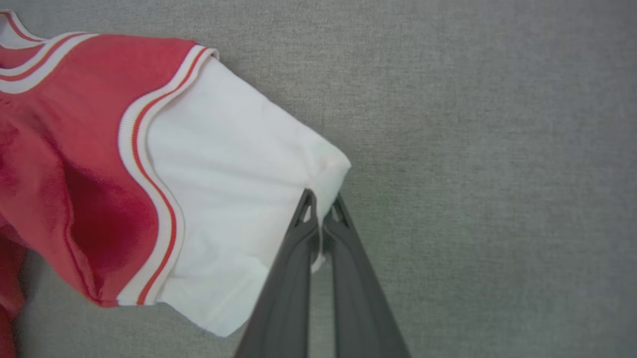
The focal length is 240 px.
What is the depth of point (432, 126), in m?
0.14
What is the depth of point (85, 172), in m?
0.14
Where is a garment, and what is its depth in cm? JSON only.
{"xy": [160, 167], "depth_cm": 13.9}
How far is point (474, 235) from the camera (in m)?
0.13
